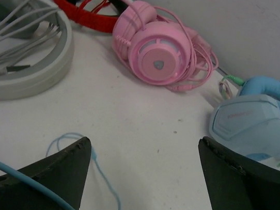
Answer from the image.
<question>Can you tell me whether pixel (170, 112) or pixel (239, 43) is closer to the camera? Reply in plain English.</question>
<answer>From the camera's viewpoint, the closer of pixel (170, 112) and pixel (239, 43) is pixel (170, 112).</answer>
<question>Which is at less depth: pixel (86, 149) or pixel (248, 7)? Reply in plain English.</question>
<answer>Of pixel (86, 149) and pixel (248, 7), the lower depth value goes to pixel (86, 149).</answer>
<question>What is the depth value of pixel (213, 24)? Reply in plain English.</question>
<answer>Judging by eye, pixel (213, 24) is 49.6 cm from the camera.</answer>
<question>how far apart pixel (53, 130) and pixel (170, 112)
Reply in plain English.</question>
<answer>Measured point to point, pixel (53, 130) and pixel (170, 112) are 18.2 cm apart.</answer>
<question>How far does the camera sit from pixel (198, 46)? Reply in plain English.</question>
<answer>From the lens, pixel (198, 46) is about 42.8 cm away.</answer>
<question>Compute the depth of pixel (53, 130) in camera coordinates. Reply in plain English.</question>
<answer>Pixel (53, 130) appears at a camera distance of 27.1 cm.</answer>
